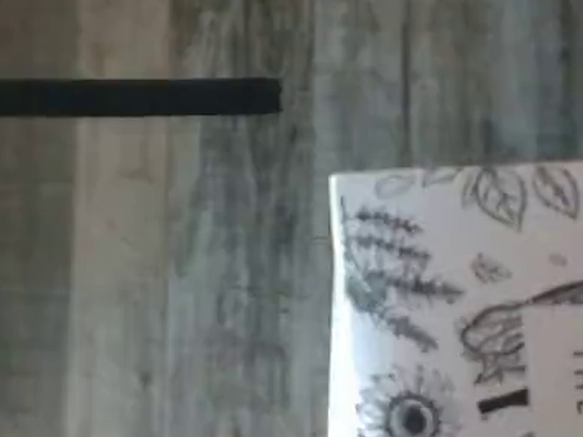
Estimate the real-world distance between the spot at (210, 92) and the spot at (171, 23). Roughly 41 millimeters in a straight line.
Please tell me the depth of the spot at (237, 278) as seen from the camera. Around 460 millimeters.
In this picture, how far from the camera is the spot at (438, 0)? Close to 471 millimeters.
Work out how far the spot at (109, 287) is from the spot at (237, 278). Around 63 millimeters.
